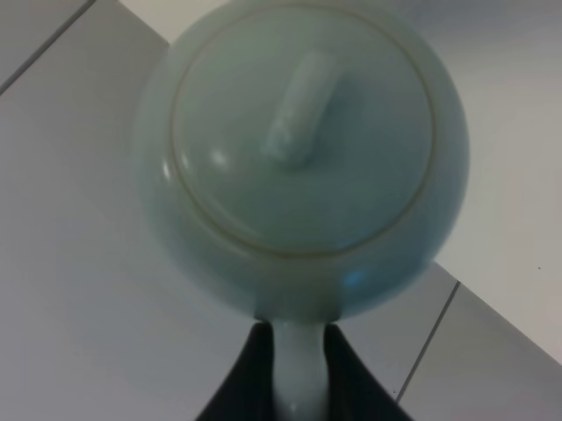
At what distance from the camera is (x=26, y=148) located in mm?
387

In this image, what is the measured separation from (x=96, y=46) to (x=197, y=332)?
224 millimetres

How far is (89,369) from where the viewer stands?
0.360 metres

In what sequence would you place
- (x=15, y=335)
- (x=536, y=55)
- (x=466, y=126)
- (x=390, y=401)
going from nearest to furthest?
(x=390, y=401) < (x=536, y=55) < (x=466, y=126) < (x=15, y=335)

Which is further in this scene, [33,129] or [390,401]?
[33,129]

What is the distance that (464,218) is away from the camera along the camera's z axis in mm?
287

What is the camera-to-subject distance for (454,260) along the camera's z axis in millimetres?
320

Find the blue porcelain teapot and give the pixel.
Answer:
(299, 149)

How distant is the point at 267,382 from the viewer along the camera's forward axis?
0.099 m

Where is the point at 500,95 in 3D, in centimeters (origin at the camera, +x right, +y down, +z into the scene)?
(8.6, -4.8, 21.5)

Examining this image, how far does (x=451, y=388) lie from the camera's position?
1.202ft

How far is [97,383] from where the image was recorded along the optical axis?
0.359 metres

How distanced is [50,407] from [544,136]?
330 mm

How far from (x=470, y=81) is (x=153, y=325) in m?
0.267

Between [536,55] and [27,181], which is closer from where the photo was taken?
[536,55]

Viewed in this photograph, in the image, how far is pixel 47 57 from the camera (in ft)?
1.291

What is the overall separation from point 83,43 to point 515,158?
0.314m

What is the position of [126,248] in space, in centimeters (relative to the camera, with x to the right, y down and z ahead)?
(-11.5, 2.5, 38.8)
